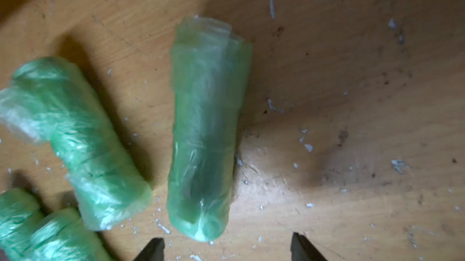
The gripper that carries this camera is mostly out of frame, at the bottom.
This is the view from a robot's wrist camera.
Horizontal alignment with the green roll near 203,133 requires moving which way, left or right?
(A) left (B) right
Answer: (A)
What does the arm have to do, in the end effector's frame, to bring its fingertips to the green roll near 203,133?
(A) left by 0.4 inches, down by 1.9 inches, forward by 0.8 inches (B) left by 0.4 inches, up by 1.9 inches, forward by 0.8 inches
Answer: (B)
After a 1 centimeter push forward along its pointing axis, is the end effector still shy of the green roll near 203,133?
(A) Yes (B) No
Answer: (A)
